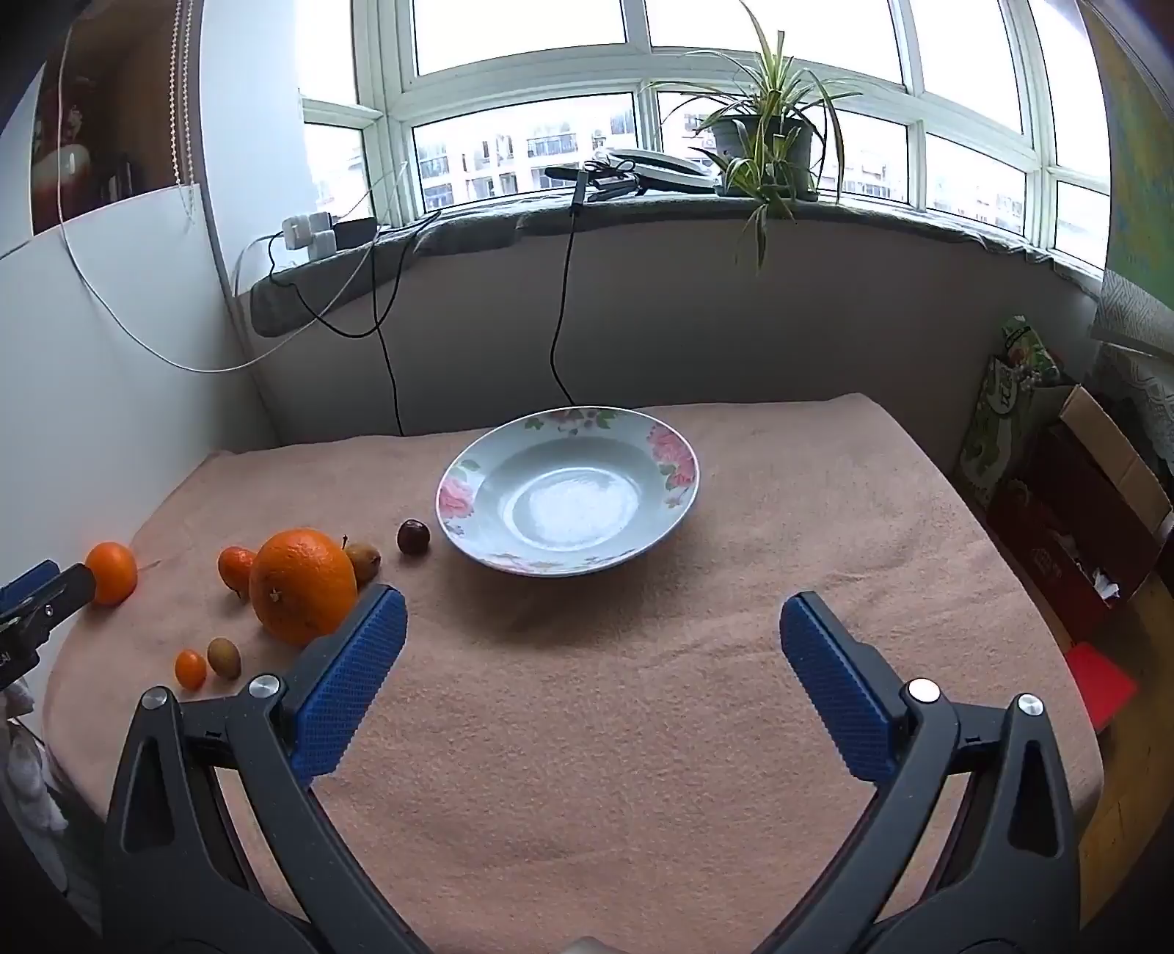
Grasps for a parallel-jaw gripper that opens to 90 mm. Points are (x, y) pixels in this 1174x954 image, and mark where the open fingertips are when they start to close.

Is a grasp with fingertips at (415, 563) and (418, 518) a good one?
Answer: Yes

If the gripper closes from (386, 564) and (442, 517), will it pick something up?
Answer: No

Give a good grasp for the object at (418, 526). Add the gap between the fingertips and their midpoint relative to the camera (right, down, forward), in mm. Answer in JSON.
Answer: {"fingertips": [[414, 517], [418, 564]], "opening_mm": 52, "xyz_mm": [-124, 54, 302]}

